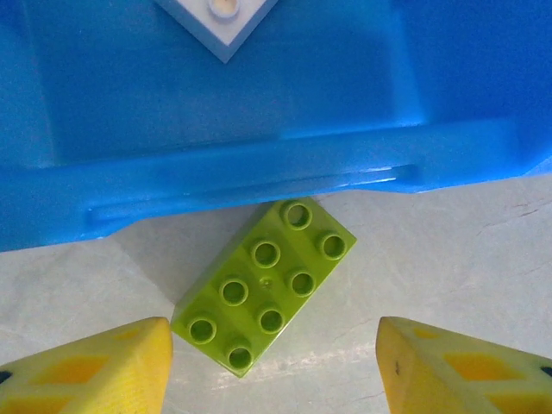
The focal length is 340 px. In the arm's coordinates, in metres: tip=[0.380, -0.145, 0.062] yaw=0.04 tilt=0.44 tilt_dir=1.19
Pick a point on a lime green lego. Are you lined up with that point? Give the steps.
Lime green lego: pixel (266, 285)
Going straight down, the gripper lands at: (262, 310)
Error right in the picture: about 0.002 m
Error up in the picture: about 0.009 m
Picture right, in the arm's axes = (cos(yaw), sin(yaw)) = (cos(0.04), sin(0.04)) = (0.999, 0.040)
Picture up, in the arm's axes = (-sin(yaw), cos(yaw)) = (-0.040, 0.999)
Move = error right * picture right + error up * picture up = 0.002 * (0.999, 0.040) + 0.009 * (-0.040, 0.999) = (0.002, 0.009) m
Target = tip + move = (0.380, -0.145) + (0.002, 0.009) = (0.382, -0.136) m
Length of the move = sqrt(0.002^2 + 0.009^2) = 0.009 m
Lined up (within 0.02 m)? 0.009 < 0.02, so yes
